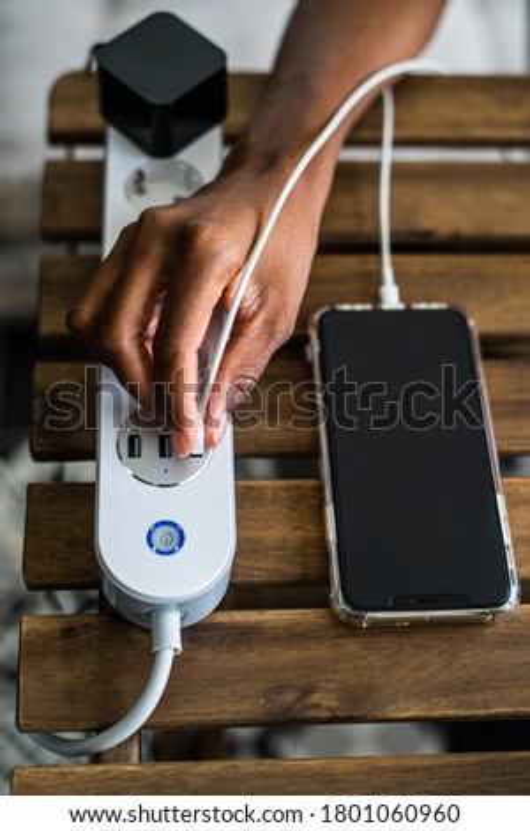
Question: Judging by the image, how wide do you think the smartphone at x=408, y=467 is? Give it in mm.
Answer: Close to 72 millimeters.

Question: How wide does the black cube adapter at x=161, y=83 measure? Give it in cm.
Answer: I'd put it at 6.1 centimeters.

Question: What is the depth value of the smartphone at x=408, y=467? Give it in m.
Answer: The smartphone at x=408, y=467 sits about 0.677 meters away.

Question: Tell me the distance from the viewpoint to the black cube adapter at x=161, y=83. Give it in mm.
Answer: Looks like 723 millimeters.

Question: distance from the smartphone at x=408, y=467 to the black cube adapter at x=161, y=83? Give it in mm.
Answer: ~207 millimeters

